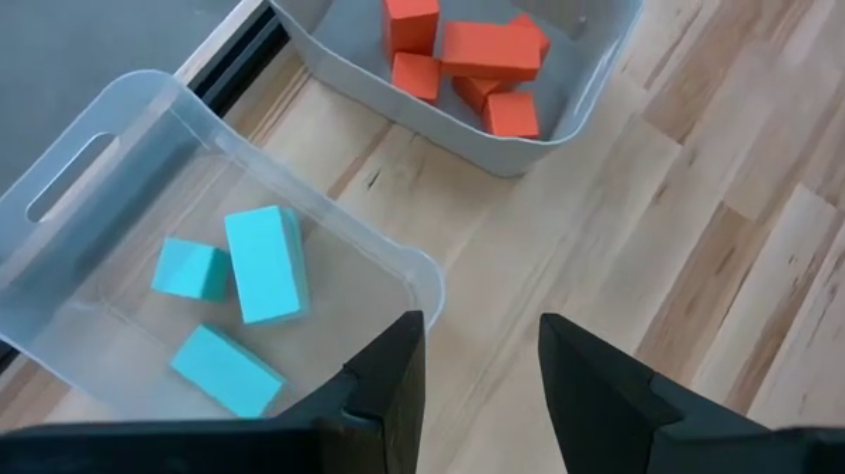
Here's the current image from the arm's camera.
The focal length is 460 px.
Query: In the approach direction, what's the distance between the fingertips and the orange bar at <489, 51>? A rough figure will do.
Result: 207 millimetres.
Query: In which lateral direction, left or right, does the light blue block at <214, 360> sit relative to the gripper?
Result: Left.
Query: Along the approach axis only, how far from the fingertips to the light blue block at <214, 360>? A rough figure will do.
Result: 128 millimetres.
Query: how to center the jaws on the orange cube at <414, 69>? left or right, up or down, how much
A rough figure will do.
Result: Left by 35 millimetres; up by 69 millimetres.
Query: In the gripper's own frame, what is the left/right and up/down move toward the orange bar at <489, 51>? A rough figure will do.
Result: Right by 11 millimetres; up by 79 millimetres.
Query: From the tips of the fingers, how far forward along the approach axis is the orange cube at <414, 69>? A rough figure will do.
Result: 212 millimetres.
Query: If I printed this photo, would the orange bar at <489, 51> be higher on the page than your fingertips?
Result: Yes.
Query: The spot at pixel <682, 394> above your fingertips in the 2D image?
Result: No.
